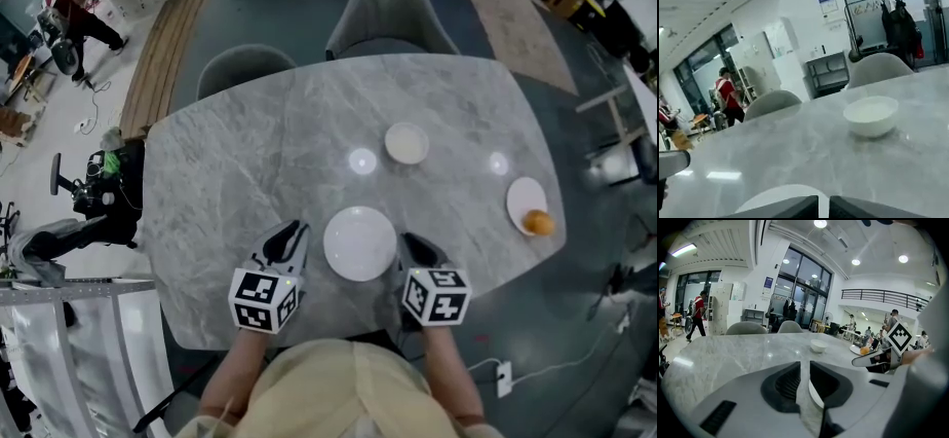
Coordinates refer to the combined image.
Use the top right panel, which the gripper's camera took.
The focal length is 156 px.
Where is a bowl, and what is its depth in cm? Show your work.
Location: (870, 115)
Opposite edges: (843, 116), (896, 116)
Span in the image = 896 - 843 = 53 px
True span ≈ 8.9 cm
Distance from the camera = focal length × true span / span in the image = 156 × 8.9 / 53 = 26.2 cm
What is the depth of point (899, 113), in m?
0.320
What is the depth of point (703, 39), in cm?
307.7
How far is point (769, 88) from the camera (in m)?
3.027
